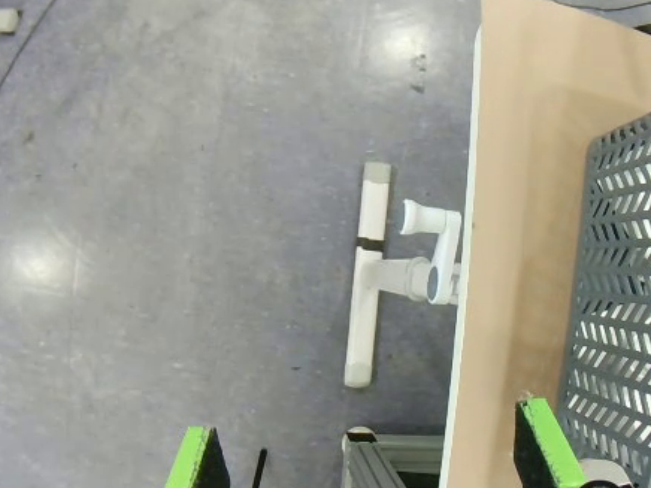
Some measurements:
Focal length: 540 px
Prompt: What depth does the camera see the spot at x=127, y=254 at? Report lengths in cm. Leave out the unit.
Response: 118.9

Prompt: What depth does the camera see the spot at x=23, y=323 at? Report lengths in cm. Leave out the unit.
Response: 115.7

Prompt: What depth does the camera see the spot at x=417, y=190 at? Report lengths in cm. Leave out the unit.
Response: 126.0

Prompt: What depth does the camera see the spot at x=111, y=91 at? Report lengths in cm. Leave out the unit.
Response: 119.0

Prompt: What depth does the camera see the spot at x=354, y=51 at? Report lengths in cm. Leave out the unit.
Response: 125.2

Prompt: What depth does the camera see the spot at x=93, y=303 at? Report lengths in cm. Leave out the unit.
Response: 117.8

